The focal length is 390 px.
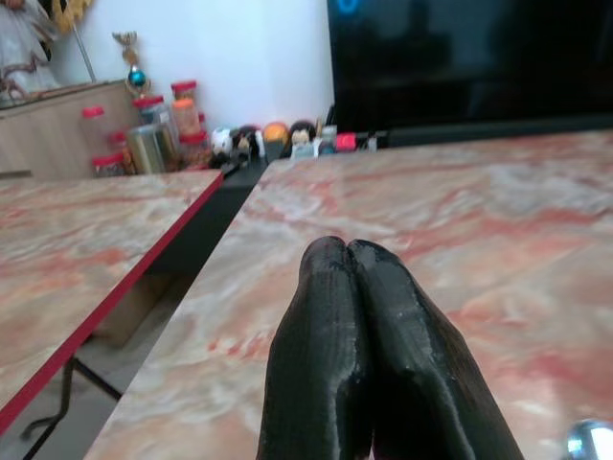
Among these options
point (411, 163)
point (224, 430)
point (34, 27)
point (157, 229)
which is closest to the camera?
point (224, 430)

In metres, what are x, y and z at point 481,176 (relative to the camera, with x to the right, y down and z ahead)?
(0.291, -0.086, 0.643)

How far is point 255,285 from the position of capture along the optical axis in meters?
0.444

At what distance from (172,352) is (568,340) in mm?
344

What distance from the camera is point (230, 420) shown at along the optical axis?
292 mm

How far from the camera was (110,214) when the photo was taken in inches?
27.86

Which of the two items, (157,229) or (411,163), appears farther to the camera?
(411,163)

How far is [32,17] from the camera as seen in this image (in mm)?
1283

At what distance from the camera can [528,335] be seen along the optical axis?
326 millimetres

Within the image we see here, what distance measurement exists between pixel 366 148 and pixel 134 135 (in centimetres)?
75.5

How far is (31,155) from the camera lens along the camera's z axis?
1086 mm

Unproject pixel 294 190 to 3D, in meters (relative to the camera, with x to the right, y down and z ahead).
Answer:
(-0.021, -0.068, 0.694)

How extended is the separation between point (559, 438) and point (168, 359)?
0.310m

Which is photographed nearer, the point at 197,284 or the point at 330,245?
the point at 330,245

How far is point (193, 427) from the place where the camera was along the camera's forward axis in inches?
11.44

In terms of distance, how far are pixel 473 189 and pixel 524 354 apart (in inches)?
13.40

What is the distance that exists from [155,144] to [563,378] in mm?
1266

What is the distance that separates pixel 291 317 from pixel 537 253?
44.3cm

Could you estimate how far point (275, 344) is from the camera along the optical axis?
6.7cm

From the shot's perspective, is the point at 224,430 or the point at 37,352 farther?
the point at 37,352

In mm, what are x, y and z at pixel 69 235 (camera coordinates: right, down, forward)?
(-391, 11, 640)

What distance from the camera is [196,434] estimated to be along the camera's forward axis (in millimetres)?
285

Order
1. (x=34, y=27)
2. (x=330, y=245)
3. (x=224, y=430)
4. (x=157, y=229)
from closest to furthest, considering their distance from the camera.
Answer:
1. (x=330, y=245)
2. (x=224, y=430)
3. (x=157, y=229)
4. (x=34, y=27)
